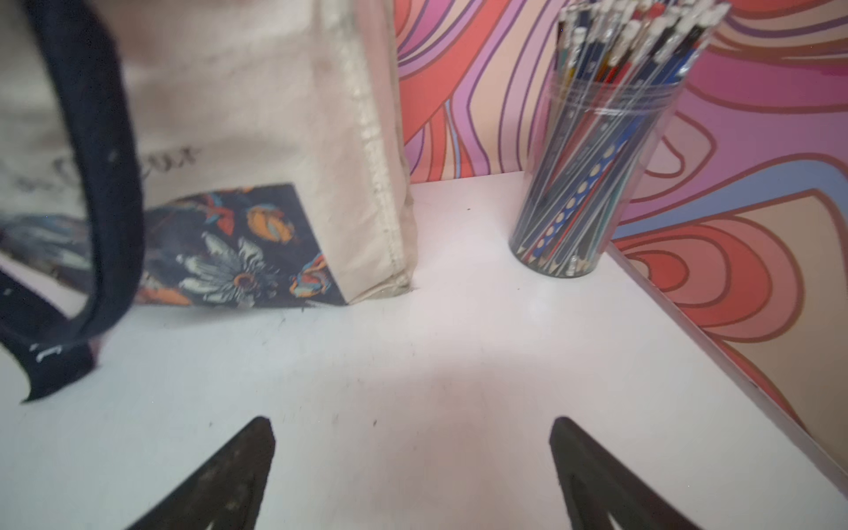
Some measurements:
The side of the image the canvas bag near (260,85) must move toward to reach the navy strap handle near (72,37) is the left.
Gripper direction (vertical, image) to get away from the navy strap handle near (72,37): down.
Gripper direction (vertical, image) to get closer to the canvas bag near (260,85): up.
the navy strap handle near (72,37) is the destination; in depth from the camera, the canvas bag near (260,85) goes closer
